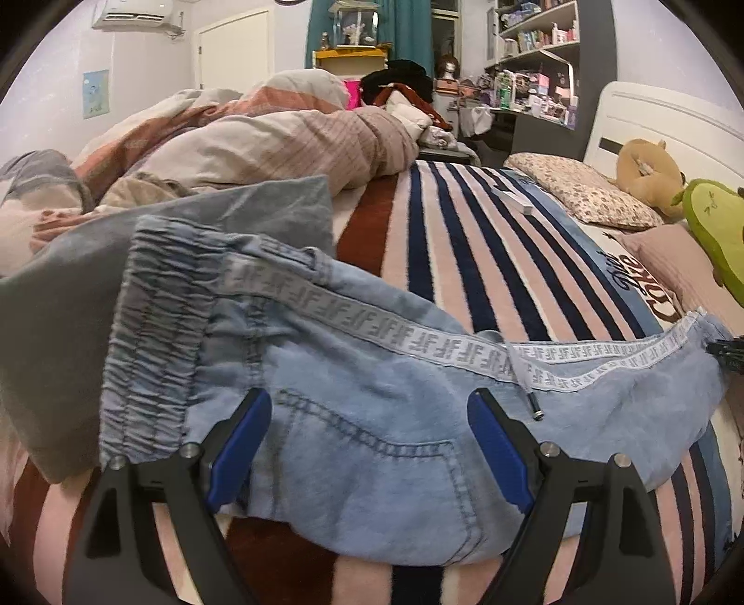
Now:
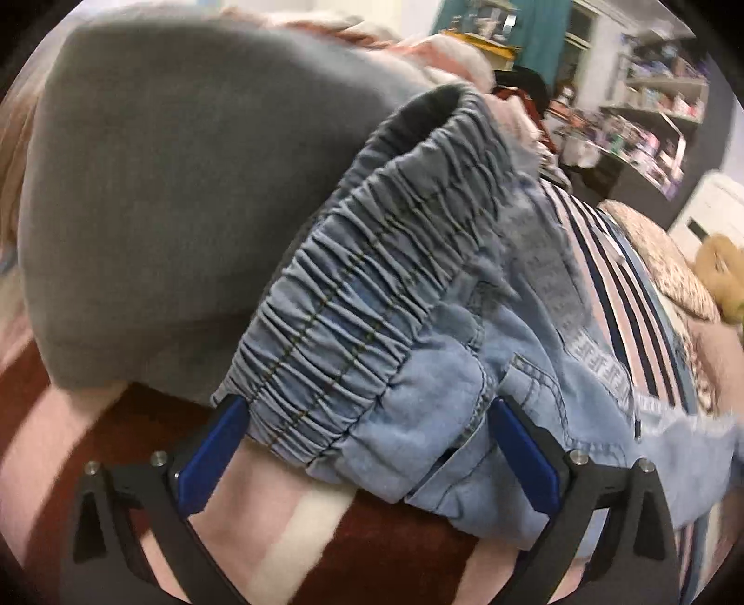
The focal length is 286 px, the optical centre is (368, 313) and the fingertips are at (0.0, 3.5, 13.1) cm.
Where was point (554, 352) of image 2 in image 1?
[354, 366]
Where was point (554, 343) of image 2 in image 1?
[347, 358]
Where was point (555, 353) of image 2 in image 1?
[356, 366]
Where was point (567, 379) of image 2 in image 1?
[382, 385]
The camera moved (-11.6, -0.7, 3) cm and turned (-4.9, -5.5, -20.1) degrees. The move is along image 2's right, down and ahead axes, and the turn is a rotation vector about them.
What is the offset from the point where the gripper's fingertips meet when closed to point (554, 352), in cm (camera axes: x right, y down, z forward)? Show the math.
In image 1: (354, 366)
Lens distortion: too large to triangulate
Estimated depth ≈ 14.0 cm
Right of the camera ≈ 10.8 cm
Down from the camera ≈ 2.3 cm
From the fingertips = (right, down, depth) − fingertips = (10.8, 2.3, 14.0) − (0.0, 3.5, 13.1) = (10.8, -1.2, 0.9) cm
Would closing now pinch that exact spot? no
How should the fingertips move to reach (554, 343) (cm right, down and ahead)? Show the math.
In image 1: (347, 358)
Lens distortion: too large to triangulate
Estimated depth ≈ 14.0 cm
Right of the camera ≈ 10.7 cm
Down from the camera ≈ 1.7 cm
From the fingertips = (right, down, depth) − fingertips = (10.7, 1.7, 14.0) − (0.0, 3.5, 13.1) = (10.7, -1.8, 0.9) cm
Would closing now pinch that exact spot? no
